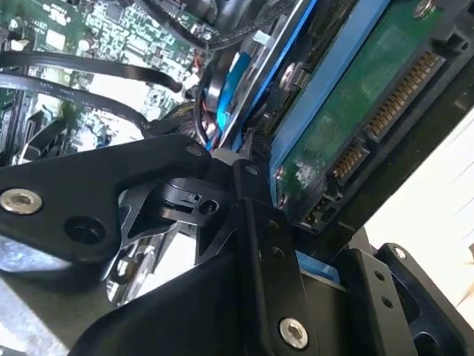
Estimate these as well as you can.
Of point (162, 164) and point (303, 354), point (303, 354) is higher.
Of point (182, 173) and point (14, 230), point (182, 173) is lower.
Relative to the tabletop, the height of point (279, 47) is 14.4 centimeters.
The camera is 31.5 centimeters above the tabletop.
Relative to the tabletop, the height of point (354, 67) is 20.9 centimeters.
